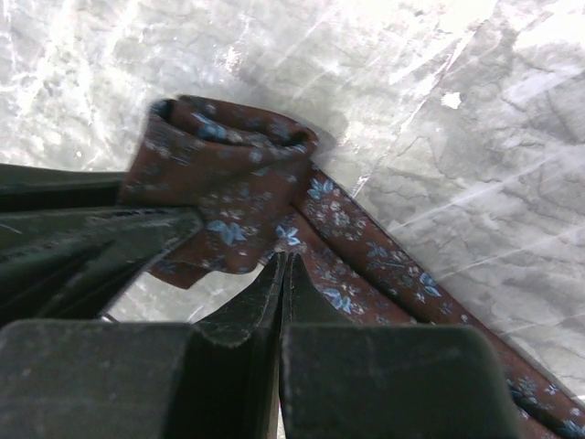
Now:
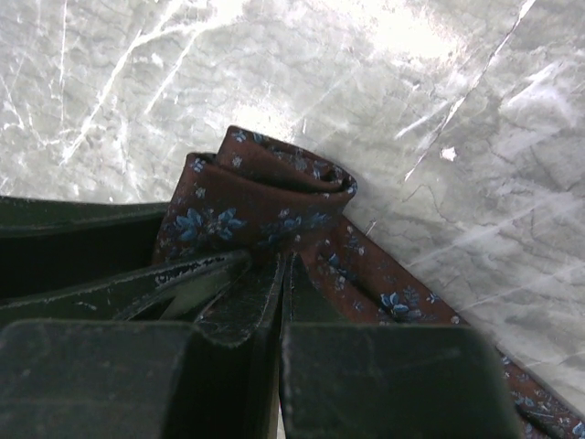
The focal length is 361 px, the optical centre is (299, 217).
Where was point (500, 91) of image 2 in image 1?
[517, 23]
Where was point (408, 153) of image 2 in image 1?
[405, 99]
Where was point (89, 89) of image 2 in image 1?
[39, 24]
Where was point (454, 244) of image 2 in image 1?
[453, 202]
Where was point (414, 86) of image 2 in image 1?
[415, 18]
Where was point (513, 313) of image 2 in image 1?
[511, 275]
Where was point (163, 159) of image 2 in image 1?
[131, 108]
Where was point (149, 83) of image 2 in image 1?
[108, 17]
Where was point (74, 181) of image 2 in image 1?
[36, 134]
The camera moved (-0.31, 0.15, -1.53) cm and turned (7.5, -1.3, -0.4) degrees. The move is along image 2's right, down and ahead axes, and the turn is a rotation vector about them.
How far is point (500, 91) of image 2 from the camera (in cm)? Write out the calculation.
Same point in image 1: (517, 23)
Lens distortion: small
Without the rotation = (517, 23) rotated by (-7.5, 1.3, 0.4) degrees = (516, 80)
Parallax in x = 516 - 500 = 16 px
Pixels from centre = 516 - 299 = 217 px
Depth = (focal length · move right - pixels from centre · move ahead) / parallax = (361 · (-0.31) - 217 · (-1.53)) / 16 = (-111.91 - (-332.01)) / 16 = 220.1 / 16 = 13.8 cm
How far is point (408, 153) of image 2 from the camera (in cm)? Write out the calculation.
Same point in image 1: (405, 99)
Lens distortion: small
Without the rotation = (405, 99) rotated by (-7.5, 1.3, 0.4) degrees = (411, 150)
Parallax in x = 411 - 408 = 3 px, too small to triangulate
Depth by eye ≈ 15.5 cm
